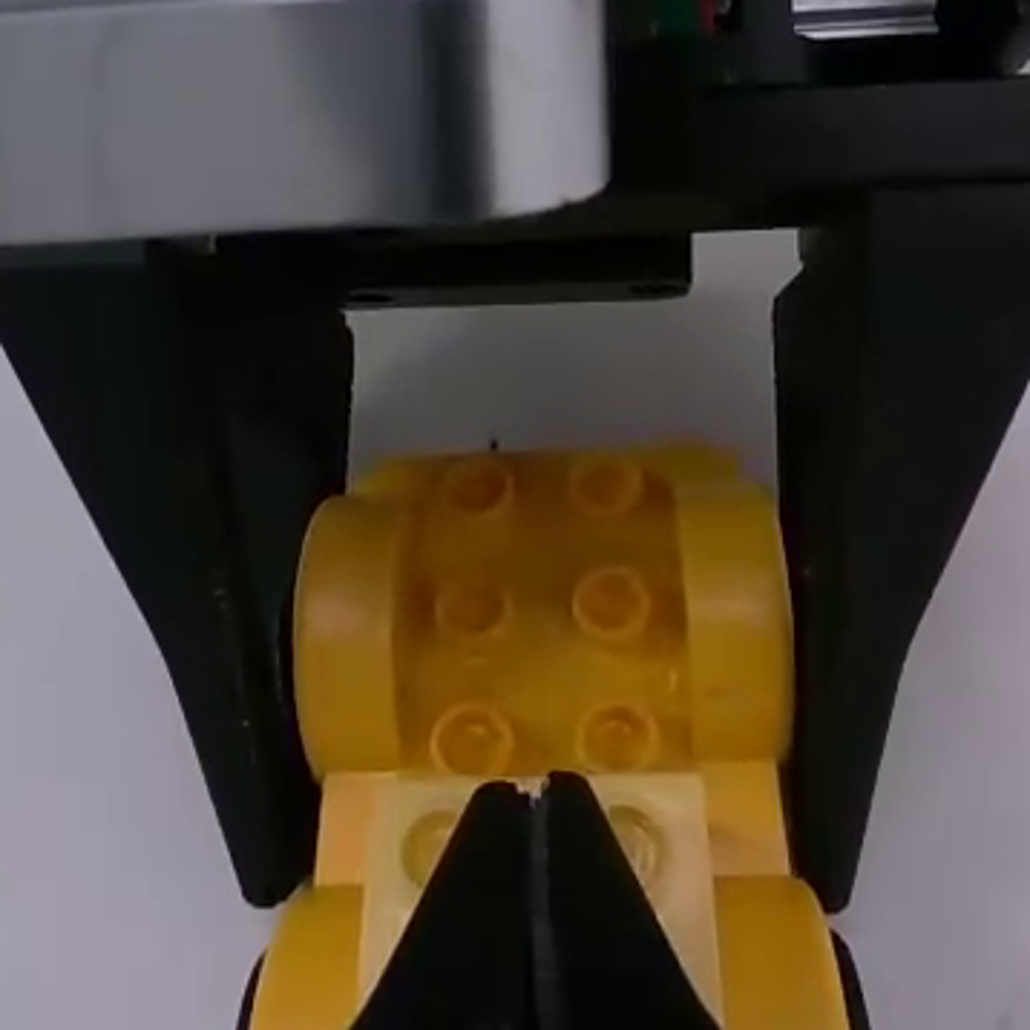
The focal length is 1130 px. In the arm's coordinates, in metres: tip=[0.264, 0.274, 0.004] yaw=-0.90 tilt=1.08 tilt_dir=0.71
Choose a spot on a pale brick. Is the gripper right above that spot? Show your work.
Pale brick: pixel (674, 855)
Where the gripper would land: (560, 947)
Offset right in the image ≈ 0.012 m
Offset up in the image ≈ 0.001 m
Image right, in the arm's axes = (cos(yaw), sin(yaw)) = (cos(-0.90), sin(-0.90)) = (0.622, -0.783)
Image up, in the arm's axes = (-sin(yaw), cos(yaw)) = (0.783, 0.622)
Move = offset right * image right + offset up * image up = 0.012 * (0.622, -0.783) + 0.001 * (0.783, 0.622) = (0.008, -0.009) m
Goal = tip + move = (0.264, 0.274) + (0.008, -0.009) = (0.272, 0.265) m
Distance to move = sqrt(0.008^2 + (-0.009)^2) = 0.012 m
Lined up (within 0.02 m)? 0.012 < 0.02, so yes
